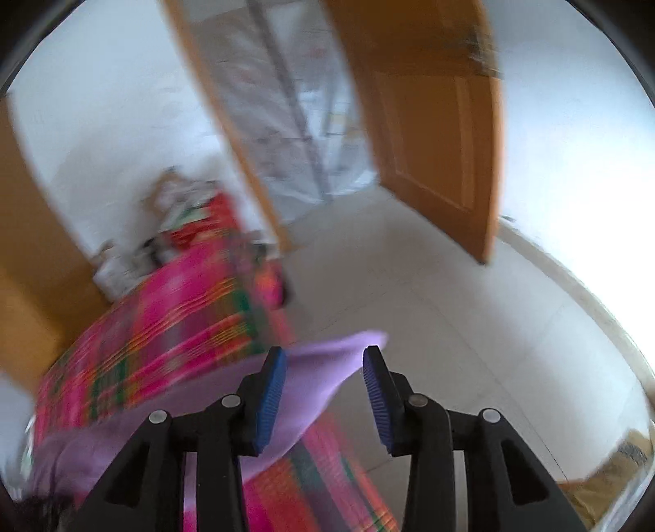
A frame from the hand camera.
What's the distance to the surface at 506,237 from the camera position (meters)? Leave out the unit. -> 1.020
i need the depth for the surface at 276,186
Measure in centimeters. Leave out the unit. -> 148.5
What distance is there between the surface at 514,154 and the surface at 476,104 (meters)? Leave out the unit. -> 0.355
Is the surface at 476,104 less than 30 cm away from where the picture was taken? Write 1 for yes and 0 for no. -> 0
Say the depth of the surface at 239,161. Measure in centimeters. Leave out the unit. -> 105.1
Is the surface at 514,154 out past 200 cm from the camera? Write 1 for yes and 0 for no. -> 0
